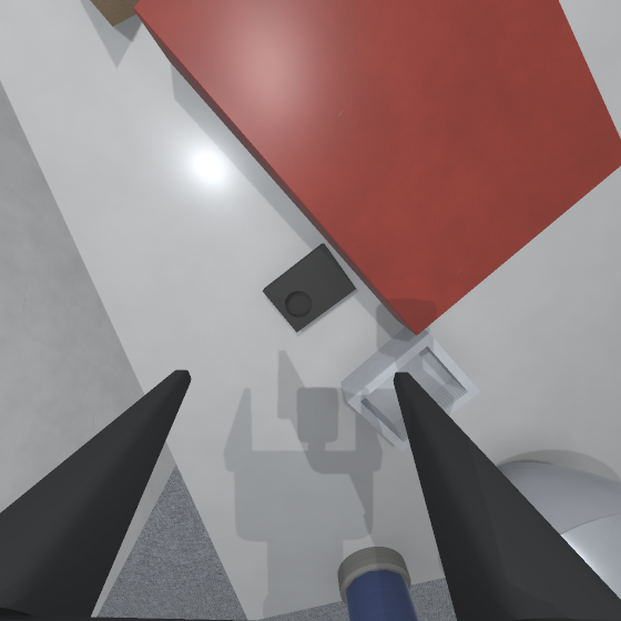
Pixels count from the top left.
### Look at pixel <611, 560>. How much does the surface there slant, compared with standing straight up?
28°

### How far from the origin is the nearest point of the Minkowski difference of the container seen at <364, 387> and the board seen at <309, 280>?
6.5 centimeters

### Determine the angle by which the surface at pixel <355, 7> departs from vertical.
90°

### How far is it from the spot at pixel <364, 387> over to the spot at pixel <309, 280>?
10.3 centimeters

